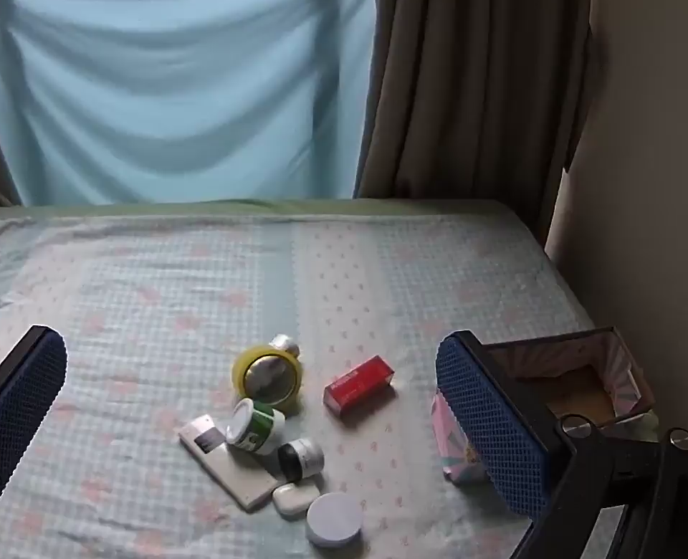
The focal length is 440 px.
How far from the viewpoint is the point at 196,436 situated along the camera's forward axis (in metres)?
0.577

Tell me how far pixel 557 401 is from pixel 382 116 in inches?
28.91

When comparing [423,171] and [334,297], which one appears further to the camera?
[423,171]

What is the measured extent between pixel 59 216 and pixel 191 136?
44.3 centimetres

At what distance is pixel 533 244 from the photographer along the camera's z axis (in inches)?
38.79

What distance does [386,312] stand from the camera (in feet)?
2.679

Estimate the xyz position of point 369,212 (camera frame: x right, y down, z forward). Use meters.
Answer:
(0.062, -0.159, 1.057)

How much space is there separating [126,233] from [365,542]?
81.1 centimetres

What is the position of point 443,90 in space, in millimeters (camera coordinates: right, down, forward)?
(254, -435, 970)

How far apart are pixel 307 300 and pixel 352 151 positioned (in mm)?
584

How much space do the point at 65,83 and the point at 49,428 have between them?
969 millimetres

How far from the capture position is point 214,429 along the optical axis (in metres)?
0.592

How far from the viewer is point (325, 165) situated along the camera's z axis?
4.189ft

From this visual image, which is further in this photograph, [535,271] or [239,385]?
[535,271]

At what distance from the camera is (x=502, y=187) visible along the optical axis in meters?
1.192

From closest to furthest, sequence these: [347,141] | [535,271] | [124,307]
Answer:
[124,307]
[535,271]
[347,141]

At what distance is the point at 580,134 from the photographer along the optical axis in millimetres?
985

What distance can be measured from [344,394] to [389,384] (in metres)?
0.095

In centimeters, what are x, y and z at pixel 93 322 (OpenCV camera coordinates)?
(-45.5, 9.3, 72.2)

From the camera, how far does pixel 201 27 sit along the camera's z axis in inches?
37.88

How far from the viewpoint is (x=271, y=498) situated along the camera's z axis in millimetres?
539

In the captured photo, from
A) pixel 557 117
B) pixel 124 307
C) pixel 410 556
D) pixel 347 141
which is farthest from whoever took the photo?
pixel 347 141

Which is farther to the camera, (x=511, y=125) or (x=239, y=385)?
(x=511, y=125)
